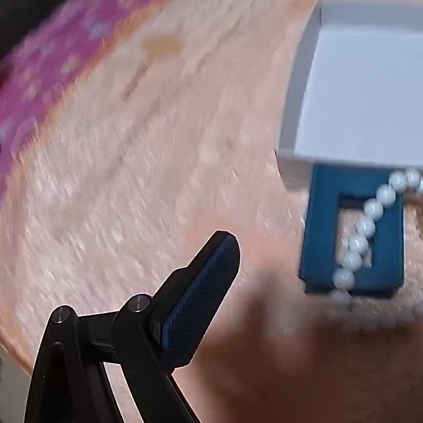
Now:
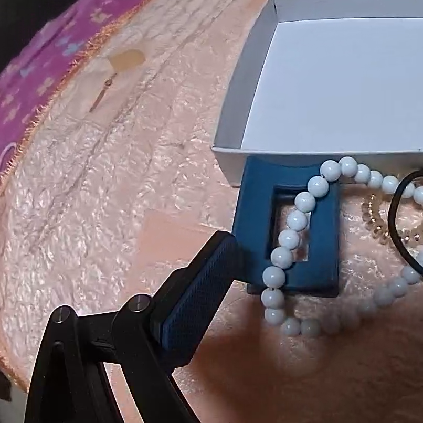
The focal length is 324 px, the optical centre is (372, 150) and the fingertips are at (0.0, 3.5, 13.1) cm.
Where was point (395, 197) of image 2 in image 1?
out of view
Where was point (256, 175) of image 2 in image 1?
[323, 181]
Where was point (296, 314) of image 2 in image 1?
[356, 315]
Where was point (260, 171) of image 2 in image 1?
[326, 177]
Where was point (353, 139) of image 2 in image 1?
[397, 149]
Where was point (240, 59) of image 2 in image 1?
[294, 65]
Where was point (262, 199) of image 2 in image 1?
[328, 204]
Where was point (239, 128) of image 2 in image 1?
[293, 132]
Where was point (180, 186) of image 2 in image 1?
[231, 184]
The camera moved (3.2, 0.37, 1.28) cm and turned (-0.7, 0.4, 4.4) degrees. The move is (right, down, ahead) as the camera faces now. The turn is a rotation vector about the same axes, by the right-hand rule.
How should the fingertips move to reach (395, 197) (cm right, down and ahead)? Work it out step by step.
Same point in image 1: out of view, so can't triangulate
Estimated depth ≈ 15.7 cm
Right of the camera = (x − centre x) × depth ÷ focal length = (395 − 372) × 15.7 ÷ 324 = 1.1 cm
Down from the camera = (y − centre y) × depth ÷ focal length = (197 − 150) × 15.7 ÷ 324 = 2.3 cm
Offset = (right, down, depth) − fingertips = (1.1, 2.3, 15.7) − (0.0, 3.5, 13.1) = (1.1, -1.2, 2.6) cm
Is that point where the fingertips would close? no
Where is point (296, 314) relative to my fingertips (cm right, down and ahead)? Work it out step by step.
Same point in image 1: (356, 315)
Lens distortion: too large to triangulate
Estimated depth ≈ 13.5 cm
Right of the camera ≈ -3.6 cm
Down from the camera ≈ 7.7 cm
Offset = (right, down, depth) − fingertips = (-3.6, 7.7, 13.5) − (0.0, 3.5, 13.1) = (-3.6, 4.2, 0.4) cm
Is that point where the fingertips would close? no
